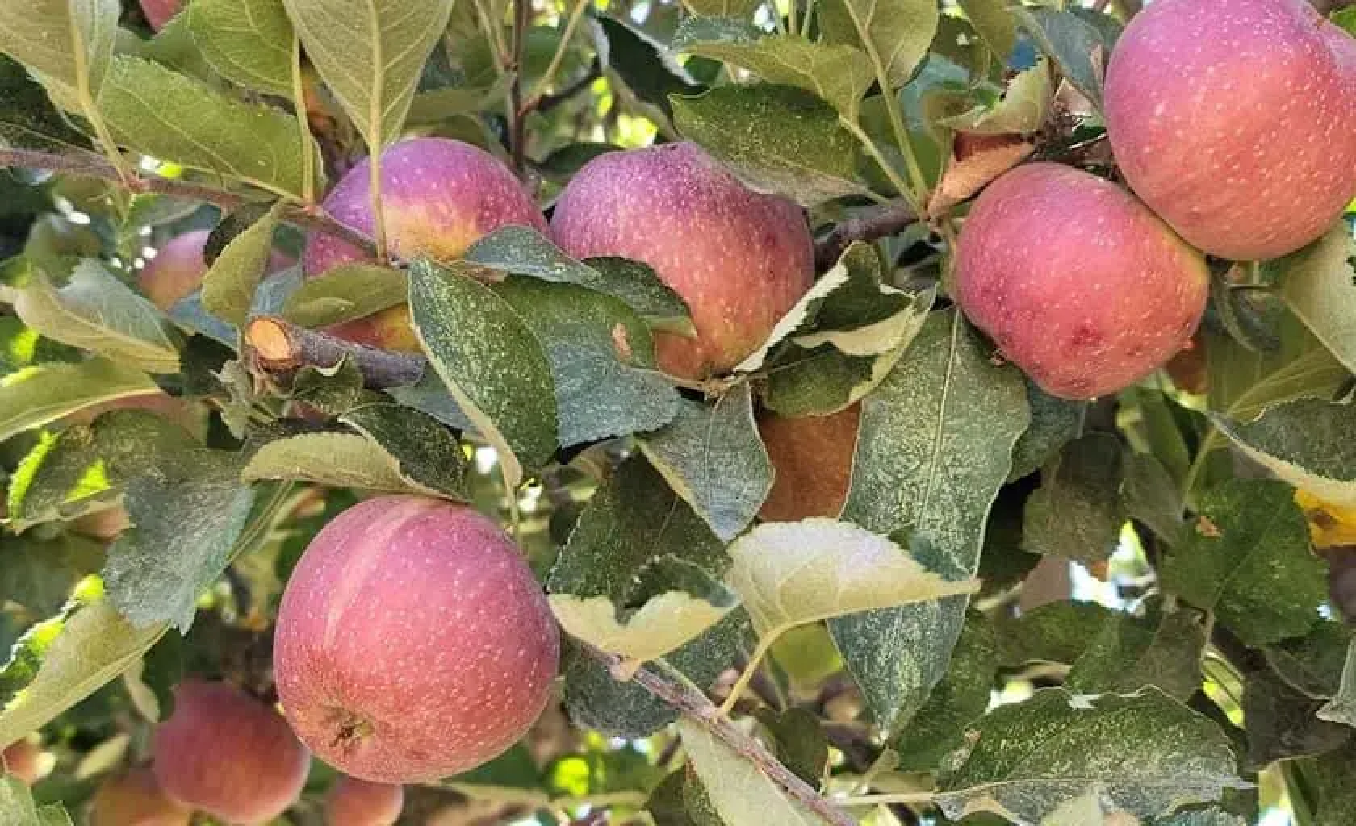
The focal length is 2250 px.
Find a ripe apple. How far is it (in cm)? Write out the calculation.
Location: (412, 642)
Endpoints: (380, 781), (444, 504)
Size in the image = sqrt((444 - 380)**2 + (781 - 504)**2) = 284 px
True size ~ 7.0 cm
Distance from the camera = focal length * true size / size in the image = 2250 * 7.0 / 284 = 55.5 cm
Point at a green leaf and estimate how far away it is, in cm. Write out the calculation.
Location: (930, 497)
Endpoints: (885, 726), (959, 317)
Size in the image = sqrt((959 - 885)**2 + (726 - 317)**2) = 416 px
True size ~ 10.8 cm
Distance from the camera = focal length * true size / size in the image = 2250 * 10.8 / 416 = 58.4 cm
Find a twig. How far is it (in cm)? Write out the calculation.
Location: (325, 352)
Endpoints: (246, 337), (422, 373)
Size in the image = sqrt((422 - 246)**2 + (373 - 337)**2) = 180 px
True size ~ 4.6 cm
Distance from the camera = focal length * true size / size in the image = 2250 * 4.6 / 180 = 57.5 cm
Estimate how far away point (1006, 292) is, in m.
0.58
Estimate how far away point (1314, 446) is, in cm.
59.5
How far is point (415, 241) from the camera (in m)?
0.63
